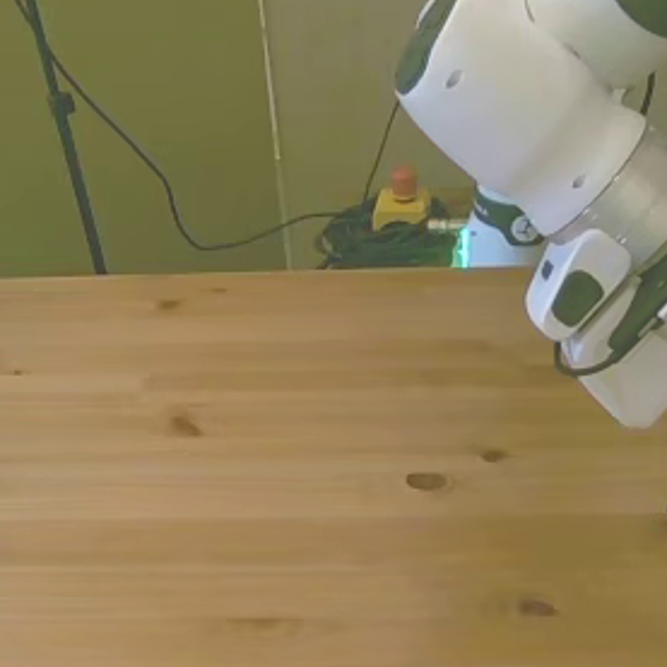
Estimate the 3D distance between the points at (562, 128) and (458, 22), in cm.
7.8
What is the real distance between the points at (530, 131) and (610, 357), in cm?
14.5
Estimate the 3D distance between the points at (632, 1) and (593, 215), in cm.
11.3
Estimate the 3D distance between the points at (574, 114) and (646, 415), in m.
0.185
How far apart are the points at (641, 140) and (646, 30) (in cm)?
5.9
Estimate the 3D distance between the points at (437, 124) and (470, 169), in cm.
3.3
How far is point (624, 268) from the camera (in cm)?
52.5
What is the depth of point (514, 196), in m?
0.534
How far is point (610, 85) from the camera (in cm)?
55.6
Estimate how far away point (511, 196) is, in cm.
53.6
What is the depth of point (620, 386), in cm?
56.5
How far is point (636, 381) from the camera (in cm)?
56.4
